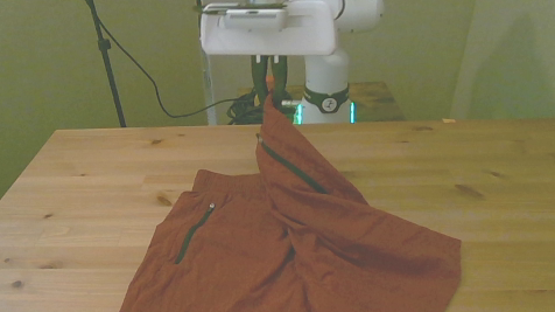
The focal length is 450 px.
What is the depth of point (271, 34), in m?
0.641
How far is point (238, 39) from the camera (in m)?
0.657
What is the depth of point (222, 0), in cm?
63.4
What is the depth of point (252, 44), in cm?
65.4
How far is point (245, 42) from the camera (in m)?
0.655
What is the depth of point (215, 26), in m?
0.660
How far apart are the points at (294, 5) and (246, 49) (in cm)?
9.3
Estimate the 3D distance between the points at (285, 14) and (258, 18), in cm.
3.9
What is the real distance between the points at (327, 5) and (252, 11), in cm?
10.4
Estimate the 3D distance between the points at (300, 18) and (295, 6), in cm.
1.7
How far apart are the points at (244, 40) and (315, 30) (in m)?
0.104
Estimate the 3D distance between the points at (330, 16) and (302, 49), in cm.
5.8
